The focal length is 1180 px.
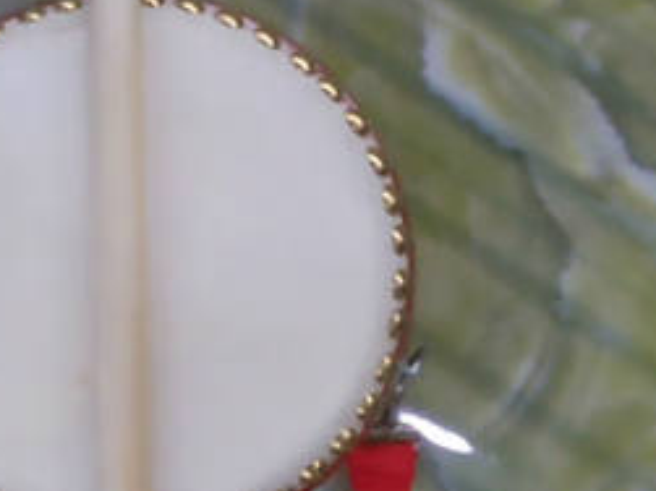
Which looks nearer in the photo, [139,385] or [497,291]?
[139,385]

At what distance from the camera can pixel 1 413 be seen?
330mm

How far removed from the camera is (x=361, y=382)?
1.138 feet

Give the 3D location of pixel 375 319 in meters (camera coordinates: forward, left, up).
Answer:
(0.347, -0.014, -0.022)

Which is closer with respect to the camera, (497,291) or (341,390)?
(341,390)

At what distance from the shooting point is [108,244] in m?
0.325

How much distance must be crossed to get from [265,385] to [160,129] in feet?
0.262

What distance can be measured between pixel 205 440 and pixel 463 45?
0.201m

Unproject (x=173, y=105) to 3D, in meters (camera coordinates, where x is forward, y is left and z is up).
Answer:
(0.338, 0.044, 0.040)

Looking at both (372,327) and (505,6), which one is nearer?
(372,327)

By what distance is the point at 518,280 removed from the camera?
463 mm

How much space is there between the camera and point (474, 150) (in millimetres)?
462

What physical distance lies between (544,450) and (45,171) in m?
0.231

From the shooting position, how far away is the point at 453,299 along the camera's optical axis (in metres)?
0.460

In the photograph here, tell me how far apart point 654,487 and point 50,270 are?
0.849 feet

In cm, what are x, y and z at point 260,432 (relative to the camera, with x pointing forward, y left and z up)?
(34.1, 1.9, -5.4)

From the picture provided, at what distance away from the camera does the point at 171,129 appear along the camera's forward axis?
1.107 ft

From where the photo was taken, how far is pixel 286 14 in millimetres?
454

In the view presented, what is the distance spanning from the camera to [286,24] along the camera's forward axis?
0.454 meters

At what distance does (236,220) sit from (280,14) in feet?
0.458

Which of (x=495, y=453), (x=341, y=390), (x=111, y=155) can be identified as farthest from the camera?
(x=495, y=453)

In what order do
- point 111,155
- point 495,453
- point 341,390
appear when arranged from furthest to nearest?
point 495,453 > point 341,390 > point 111,155

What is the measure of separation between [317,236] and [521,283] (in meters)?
0.142
